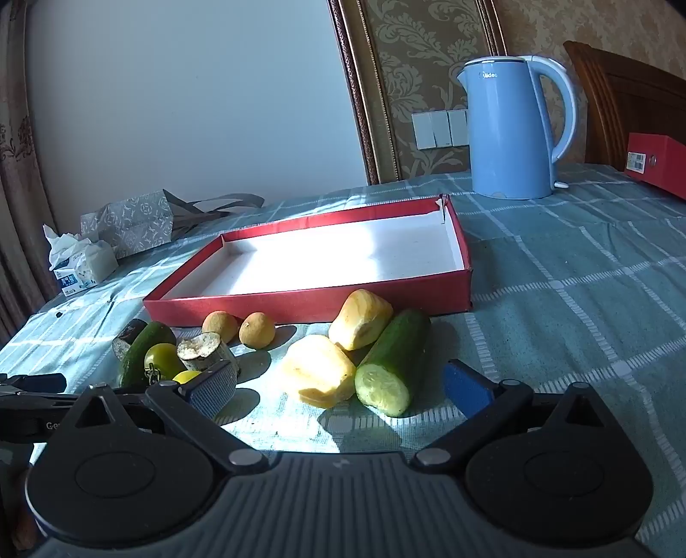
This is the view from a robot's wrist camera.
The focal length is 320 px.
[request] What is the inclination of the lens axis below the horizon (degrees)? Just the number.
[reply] 27
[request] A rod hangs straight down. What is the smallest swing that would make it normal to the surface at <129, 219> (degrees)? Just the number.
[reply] 83
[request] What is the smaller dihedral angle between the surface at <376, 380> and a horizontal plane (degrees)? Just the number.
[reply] 76
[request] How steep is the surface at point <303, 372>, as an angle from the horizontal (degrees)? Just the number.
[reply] 16
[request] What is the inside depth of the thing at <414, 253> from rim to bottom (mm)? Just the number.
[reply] 31
